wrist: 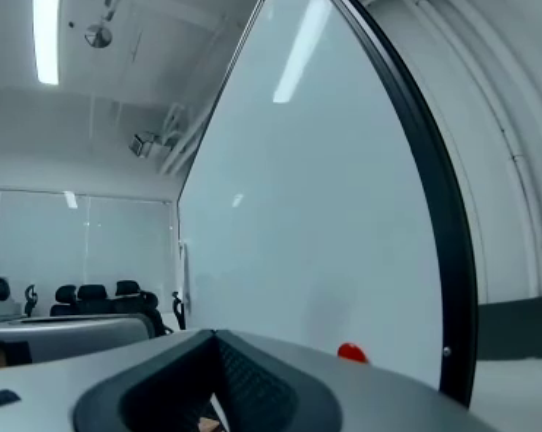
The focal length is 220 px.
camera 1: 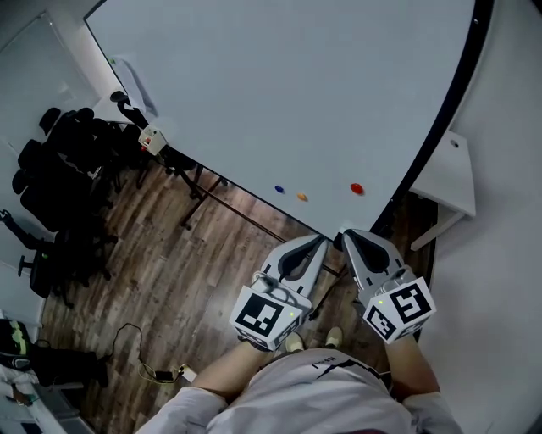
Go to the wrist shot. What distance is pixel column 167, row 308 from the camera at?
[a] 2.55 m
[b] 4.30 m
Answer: a
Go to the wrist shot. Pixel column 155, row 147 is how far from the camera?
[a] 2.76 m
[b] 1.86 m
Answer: a
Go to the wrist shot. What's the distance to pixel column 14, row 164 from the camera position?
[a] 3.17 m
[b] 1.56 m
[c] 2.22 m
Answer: b
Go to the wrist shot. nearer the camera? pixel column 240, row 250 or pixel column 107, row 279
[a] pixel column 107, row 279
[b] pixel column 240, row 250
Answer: b
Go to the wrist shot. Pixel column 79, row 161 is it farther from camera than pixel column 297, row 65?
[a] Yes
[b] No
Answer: a
